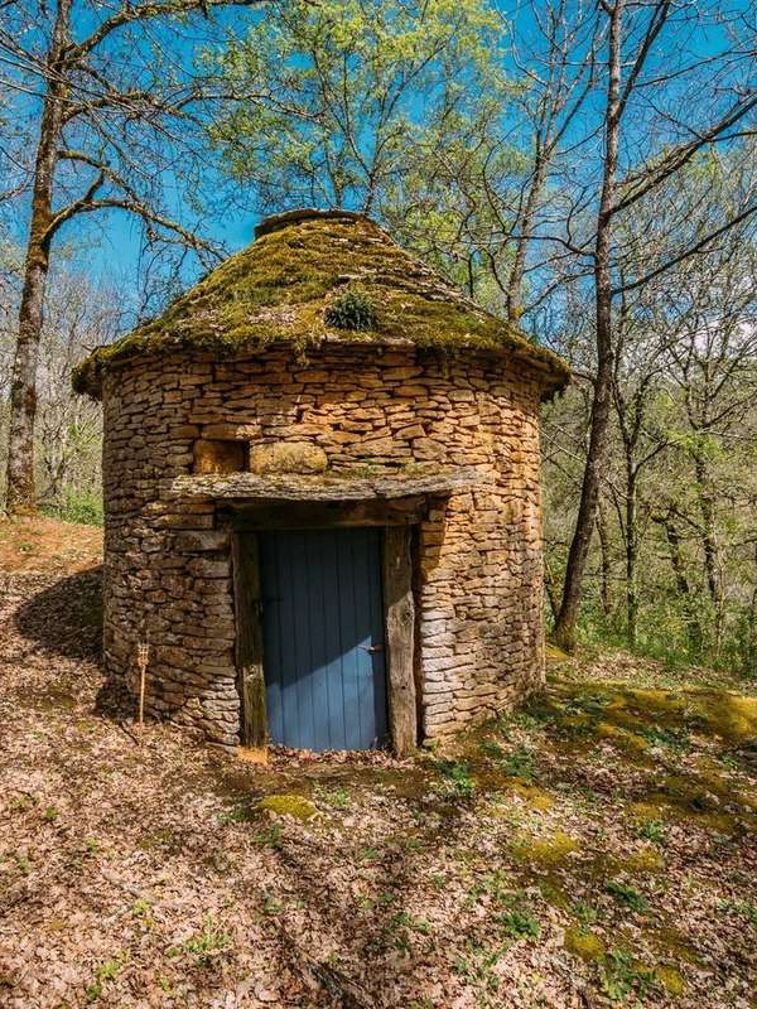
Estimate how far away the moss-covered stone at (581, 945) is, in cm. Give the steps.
Edges: (564, 933), (604, 954)
Actual size ≈ 25.1 cm
Apparent size = sqrt((604 - 564)^2 + (954 - 933)^2) = 45 px
Focal length ≈ 570 px
Depth = focal length * actual size / apparent size = 570 * 25.1 / 45 = 317.9 cm
